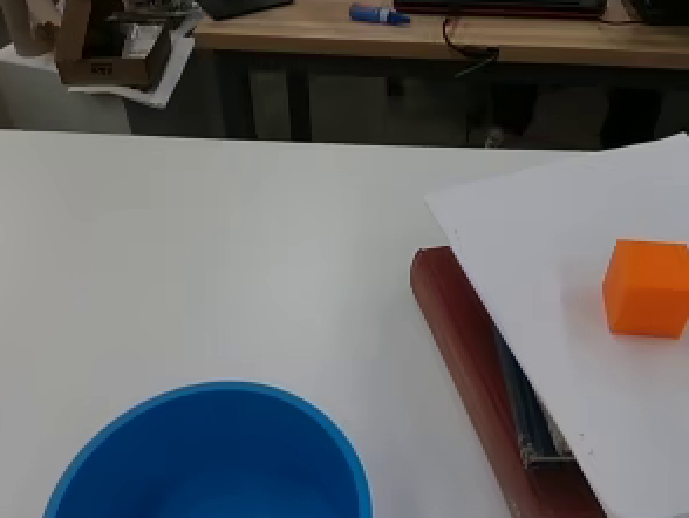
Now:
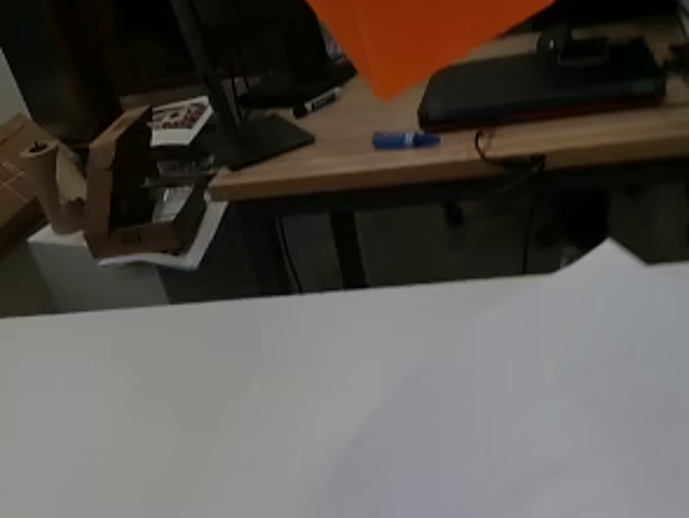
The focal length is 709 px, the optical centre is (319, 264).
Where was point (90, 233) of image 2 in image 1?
[61, 59]
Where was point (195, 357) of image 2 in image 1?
[229, 182]
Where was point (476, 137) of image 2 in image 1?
[444, 23]
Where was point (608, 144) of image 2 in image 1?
[551, 47]
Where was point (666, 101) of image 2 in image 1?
[603, 18]
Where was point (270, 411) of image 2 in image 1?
[293, 226]
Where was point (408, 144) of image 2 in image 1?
[383, 20]
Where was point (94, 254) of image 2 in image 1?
[64, 80]
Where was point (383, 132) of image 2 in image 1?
[359, 5]
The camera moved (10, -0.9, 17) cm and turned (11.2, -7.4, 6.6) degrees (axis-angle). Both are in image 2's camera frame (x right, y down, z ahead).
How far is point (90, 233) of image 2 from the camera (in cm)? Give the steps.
Same point in image 1: (61, 59)
Lens distortion: small
Without the rotation = (61, 59) rotated by (-11.2, 7.4, -6.6) degrees = (155, 231)
Shift in x = 155 - 90 = 65 px
Pixels from centre = 155 - 319 = -164 px
Depth = (focal length · move right - pixels from centre · move ahead) / shift = (709 · 10 - (-164) · 17) / 65 = (7090 - (-2788)) / 65 = 9878 / 65 = 152.0 cm
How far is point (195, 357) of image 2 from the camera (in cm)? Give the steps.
Same point in image 1: (229, 182)
Lens distortion: small
Without the rotation = (229, 182) rotated by (-11.2, 7.4, -6.6) degrees = (320, 327)
Shift in x = 320 - 195 = 125 px
Pixels from centre = 320 - 319 = 1 px
Depth = (focal length · move right - pixels from centre · move ahead) / shift = (709 · 10 - 1 · 17) / 125 = (7090 - 17) / 125 = 7073 / 125 = 56.6 cm
